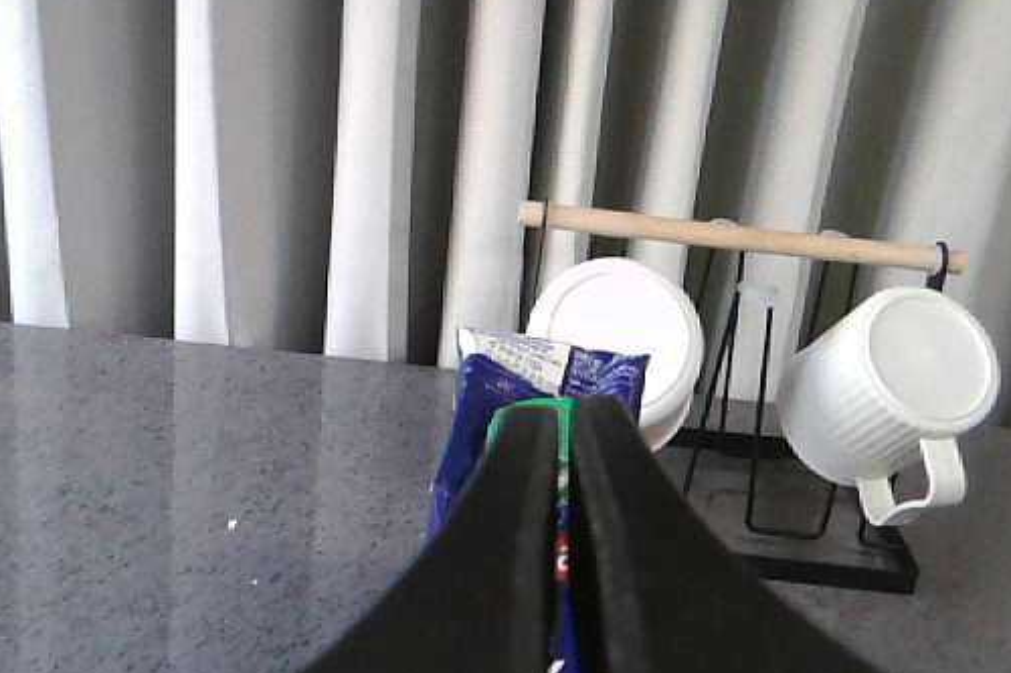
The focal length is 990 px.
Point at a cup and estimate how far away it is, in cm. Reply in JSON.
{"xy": [878, 397], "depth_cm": 46.9}
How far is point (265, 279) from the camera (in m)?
0.716
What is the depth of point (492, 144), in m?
0.653
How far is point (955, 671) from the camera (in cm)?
49.4
